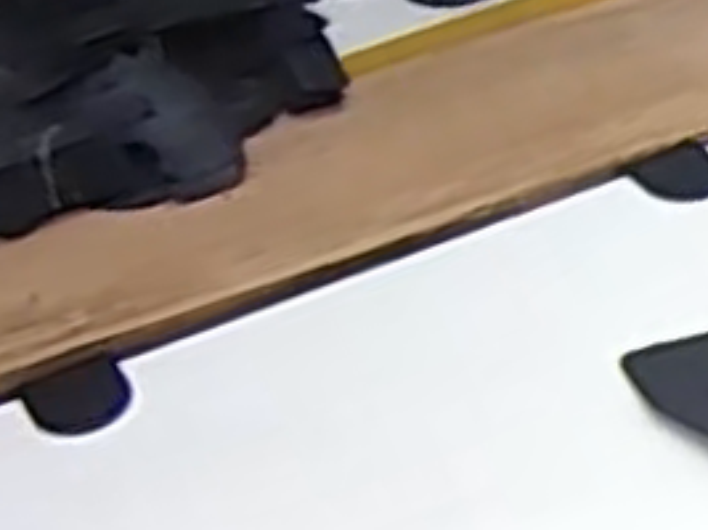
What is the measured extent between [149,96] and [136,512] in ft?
0.921

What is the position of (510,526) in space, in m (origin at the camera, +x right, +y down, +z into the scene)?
(0.055, 0.092, 0.596)

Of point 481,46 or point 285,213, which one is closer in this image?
point 285,213

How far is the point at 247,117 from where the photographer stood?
2.840ft

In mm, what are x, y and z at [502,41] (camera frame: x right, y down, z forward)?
(79, -119, 899)

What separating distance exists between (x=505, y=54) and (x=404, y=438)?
31.0 cm

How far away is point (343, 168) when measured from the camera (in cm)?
78.9

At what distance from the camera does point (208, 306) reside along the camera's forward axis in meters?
0.711

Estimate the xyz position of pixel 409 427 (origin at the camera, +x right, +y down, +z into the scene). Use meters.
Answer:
(0.021, 0.062, 0.640)

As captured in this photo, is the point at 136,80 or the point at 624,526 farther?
the point at 136,80

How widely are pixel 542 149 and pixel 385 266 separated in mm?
105

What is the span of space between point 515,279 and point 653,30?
9.29 inches

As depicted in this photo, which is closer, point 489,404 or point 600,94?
point 489,404

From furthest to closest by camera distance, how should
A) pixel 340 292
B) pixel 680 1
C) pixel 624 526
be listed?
1. pixel 680 1
2. pixel 340 292
3. pixel 624 526

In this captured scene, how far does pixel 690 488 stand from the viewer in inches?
23.40

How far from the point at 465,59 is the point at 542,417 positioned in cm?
29.8

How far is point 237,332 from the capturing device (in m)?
0.701

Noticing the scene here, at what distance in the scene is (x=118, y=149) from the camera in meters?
0.811

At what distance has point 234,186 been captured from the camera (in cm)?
79.2

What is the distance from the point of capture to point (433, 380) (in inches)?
25.98

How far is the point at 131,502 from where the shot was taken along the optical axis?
0.622 metres

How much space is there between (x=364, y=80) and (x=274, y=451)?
285 mm

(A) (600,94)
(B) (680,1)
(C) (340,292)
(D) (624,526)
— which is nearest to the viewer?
(D) (624,526)
